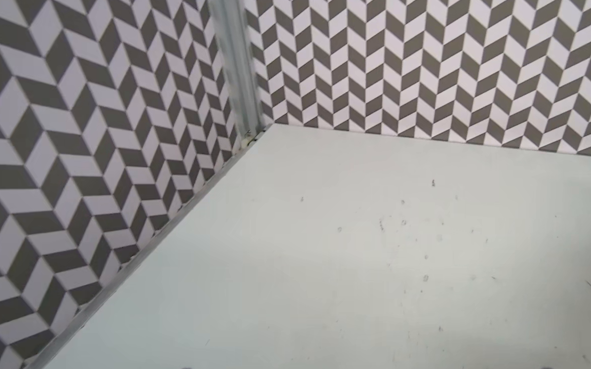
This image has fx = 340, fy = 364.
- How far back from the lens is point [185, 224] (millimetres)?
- 359 mm
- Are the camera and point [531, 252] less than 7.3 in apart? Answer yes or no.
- no
